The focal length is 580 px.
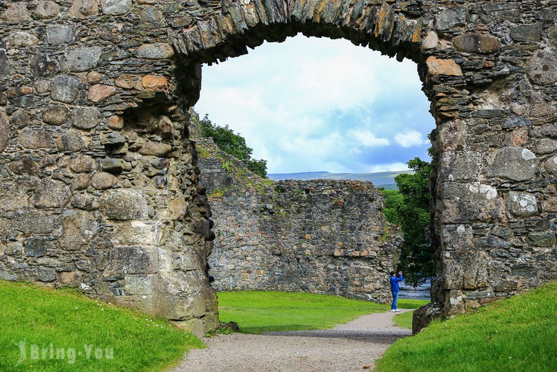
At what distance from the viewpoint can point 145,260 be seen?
771 cm

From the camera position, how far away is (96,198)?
793 centimetres

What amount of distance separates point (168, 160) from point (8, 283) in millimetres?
2680

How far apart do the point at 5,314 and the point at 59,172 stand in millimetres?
2310

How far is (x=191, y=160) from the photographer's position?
8.92 m

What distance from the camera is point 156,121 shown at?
8.23m

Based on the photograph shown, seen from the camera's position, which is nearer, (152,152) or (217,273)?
(152,152)

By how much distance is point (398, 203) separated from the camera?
1049 inches

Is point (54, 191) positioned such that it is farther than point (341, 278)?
No

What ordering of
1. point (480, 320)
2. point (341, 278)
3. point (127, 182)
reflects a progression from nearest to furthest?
point (480, 320) < point (127, 182) < point (341, 278)

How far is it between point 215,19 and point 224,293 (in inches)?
585

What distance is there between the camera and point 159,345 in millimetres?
6570

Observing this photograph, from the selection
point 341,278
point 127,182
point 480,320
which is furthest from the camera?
point 341,278

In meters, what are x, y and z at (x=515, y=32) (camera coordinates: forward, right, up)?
(7.34, 2.99, 1.93)

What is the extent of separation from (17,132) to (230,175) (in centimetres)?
1458

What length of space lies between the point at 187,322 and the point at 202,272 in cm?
88

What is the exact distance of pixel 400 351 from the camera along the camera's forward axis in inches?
231

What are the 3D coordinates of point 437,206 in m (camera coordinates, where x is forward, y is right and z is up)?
(7.65, 2.09, -0.27)

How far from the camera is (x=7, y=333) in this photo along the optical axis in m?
5.68

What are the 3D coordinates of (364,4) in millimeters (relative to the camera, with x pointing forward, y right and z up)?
(7586, 1124, 2366)

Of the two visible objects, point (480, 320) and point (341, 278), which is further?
point (341, 278)

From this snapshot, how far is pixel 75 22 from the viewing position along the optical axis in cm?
828

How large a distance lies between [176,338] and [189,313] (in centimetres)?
82
